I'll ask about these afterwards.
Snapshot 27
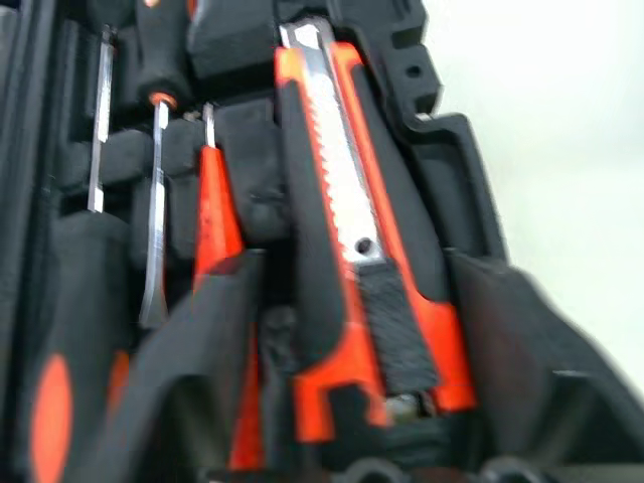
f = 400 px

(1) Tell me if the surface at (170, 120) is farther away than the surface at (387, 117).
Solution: Yep.
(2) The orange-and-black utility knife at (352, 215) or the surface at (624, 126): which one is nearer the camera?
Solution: The orange-and-black utility knife at (352, 215).
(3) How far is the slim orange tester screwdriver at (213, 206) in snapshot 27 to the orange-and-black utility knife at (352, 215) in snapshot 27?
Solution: 4.3 centimetres.
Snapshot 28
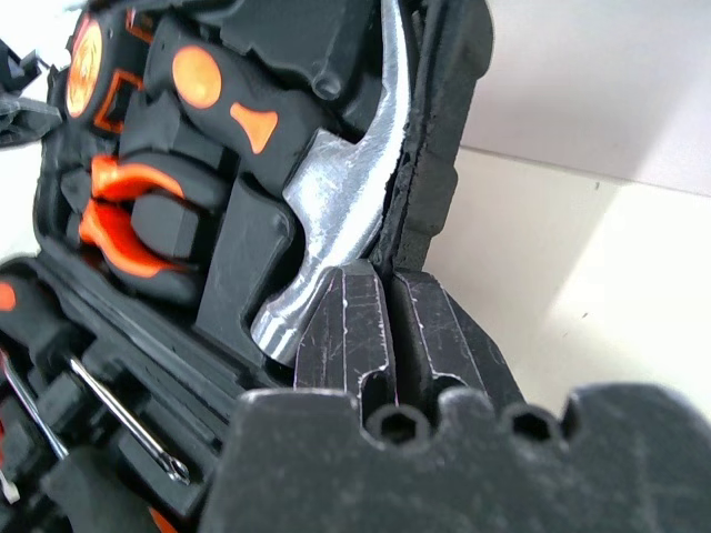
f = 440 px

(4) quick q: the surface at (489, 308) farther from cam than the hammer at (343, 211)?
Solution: Yep.
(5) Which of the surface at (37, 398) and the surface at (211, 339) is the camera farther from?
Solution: The surface at (37, 398).
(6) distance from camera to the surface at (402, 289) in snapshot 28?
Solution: 8.7 centimetres.
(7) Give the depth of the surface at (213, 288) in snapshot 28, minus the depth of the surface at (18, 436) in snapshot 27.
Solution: 4.1 centimetres.
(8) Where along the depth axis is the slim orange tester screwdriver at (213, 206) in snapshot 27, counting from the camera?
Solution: 12.0 centimetres.
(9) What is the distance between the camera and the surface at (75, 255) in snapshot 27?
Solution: 11.8 centimetres.
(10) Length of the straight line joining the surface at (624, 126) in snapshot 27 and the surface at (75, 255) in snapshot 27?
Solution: 18.2 centimetres.
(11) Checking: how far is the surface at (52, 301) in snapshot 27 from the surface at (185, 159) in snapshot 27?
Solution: 5.8 centimetres.
